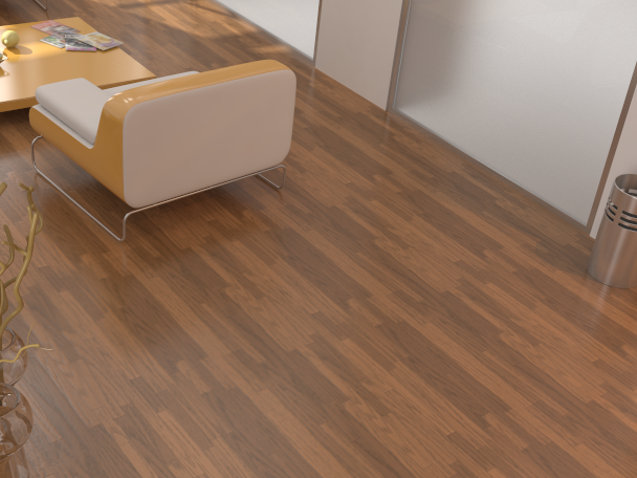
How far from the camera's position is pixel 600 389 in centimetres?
351

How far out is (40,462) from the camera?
2918mm

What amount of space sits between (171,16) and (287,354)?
12.1ft

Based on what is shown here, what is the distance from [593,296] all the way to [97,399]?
2.16 meters

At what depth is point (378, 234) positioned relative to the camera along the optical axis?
4.30 meters

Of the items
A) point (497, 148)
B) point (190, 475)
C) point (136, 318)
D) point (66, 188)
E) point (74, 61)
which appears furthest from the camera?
point (74, 61)

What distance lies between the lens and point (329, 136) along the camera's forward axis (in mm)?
5121

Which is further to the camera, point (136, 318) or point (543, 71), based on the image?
point (543, 71)

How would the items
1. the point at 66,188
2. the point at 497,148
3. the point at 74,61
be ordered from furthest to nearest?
the point at 74,61 > the point at 497,148 > the point at 66,188

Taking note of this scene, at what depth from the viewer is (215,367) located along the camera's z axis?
11.1ft

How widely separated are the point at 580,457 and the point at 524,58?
2.16 meters

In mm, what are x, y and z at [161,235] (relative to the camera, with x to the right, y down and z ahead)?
(-690, -15, 4106)

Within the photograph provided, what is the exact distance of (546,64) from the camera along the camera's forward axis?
4480mm

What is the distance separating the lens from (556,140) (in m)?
4.54

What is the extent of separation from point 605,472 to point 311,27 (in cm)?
364

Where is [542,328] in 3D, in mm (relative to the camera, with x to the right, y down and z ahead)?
(922, 369, 3805)

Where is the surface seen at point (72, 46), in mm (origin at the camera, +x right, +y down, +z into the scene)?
(-1412, -1104, 5401)

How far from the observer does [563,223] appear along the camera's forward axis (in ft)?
15.0

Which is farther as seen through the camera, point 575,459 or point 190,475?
point 575,459

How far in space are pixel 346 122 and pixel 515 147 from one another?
103 cm

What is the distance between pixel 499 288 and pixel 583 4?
136 cm

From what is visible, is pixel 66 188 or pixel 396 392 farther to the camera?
pixel 66 188

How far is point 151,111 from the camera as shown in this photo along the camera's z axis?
148 inches
